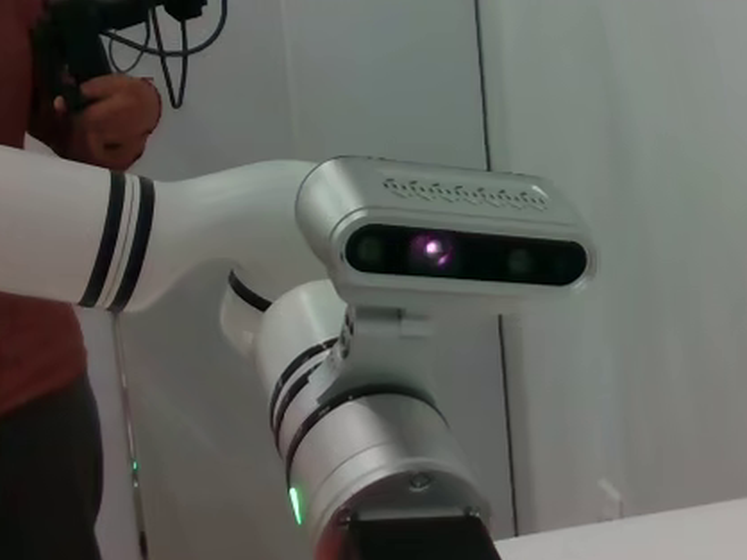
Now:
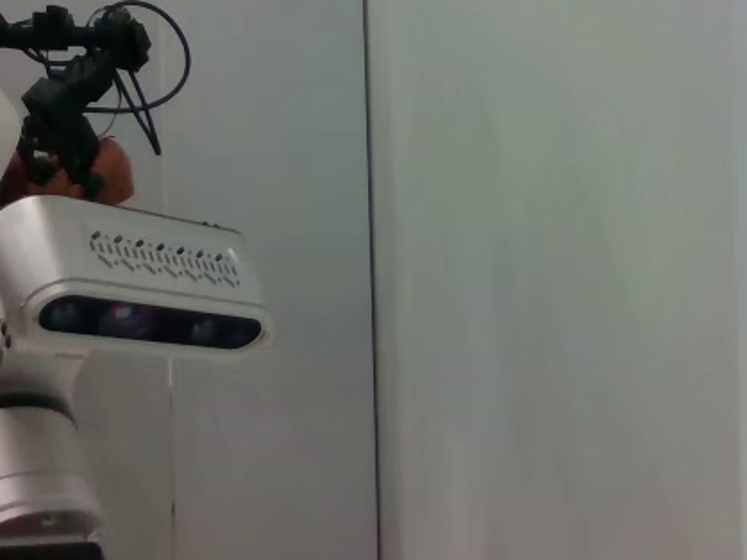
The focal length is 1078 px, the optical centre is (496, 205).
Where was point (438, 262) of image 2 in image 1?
[548, 142]
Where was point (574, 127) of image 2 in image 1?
[672, 16]
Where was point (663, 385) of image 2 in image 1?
out of view
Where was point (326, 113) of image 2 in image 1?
[435, 1]
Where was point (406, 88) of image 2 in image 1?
out of view
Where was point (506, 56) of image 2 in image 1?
out of view
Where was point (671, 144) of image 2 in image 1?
out of view
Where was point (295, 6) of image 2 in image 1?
out of view
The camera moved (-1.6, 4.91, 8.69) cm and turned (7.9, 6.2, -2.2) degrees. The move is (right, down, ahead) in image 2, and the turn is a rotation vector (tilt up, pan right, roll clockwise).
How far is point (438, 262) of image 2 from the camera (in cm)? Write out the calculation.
Same point in image 1: (548, 142)
Lens distortion: small
With the camera's turn undone = (548, 142) rotated by (-7.9, -6.2, 2.2) degrees = (431, 291)
Disparity in y = 291 - 262 = 29 px
Pixels from centre = 291 - 205 = 86 px
Depth = (focal length * move down - pixels from centre * move ahead) / disparity = (1078 * 4.91 - 86 * 8.69) / 29 = (5292.98 - 747.34) / 29 = 4545.64 / 29 = 156.7 cm
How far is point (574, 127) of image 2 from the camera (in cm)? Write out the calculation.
Same point in image 1: (672, 16)
Lens distortion: small
With the camera's turn undone = (672, 16) rotated by (-7.9, -6.2, 2.2) degrees = (556, 172)
Disparity in y = 172 - 127 = 45 px
Pixels from centre = 172 - 205 = -33 px
Depth = (focal length * move down - pixels from centre * move ahead) / disparity = (1078 * 4.91 - (-33) * 8.69) / 45 = (5292.98 - (-286.77)) / 45 = 5579.75 / 45 = 124.0 cm
